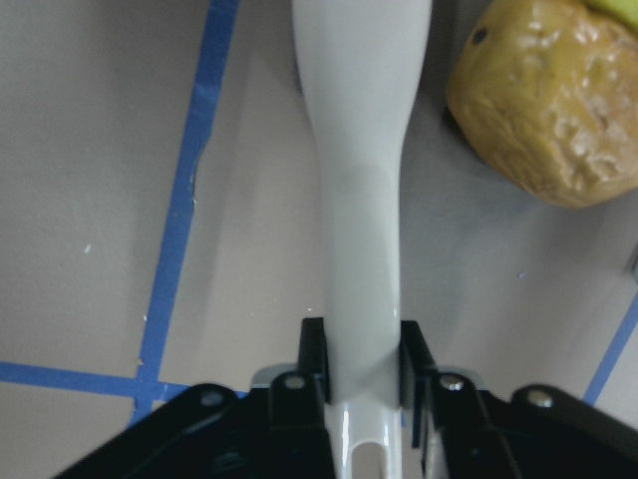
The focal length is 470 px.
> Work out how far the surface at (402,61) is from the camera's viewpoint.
0.130 m or so.
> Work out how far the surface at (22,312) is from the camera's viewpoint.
0.193 m or so.
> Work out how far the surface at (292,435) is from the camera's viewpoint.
0.090 m or so.
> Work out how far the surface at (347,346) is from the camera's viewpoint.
0.139 m or so.
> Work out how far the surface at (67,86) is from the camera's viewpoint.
0.169 m or so.
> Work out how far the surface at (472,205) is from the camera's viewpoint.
0.212 m or so.
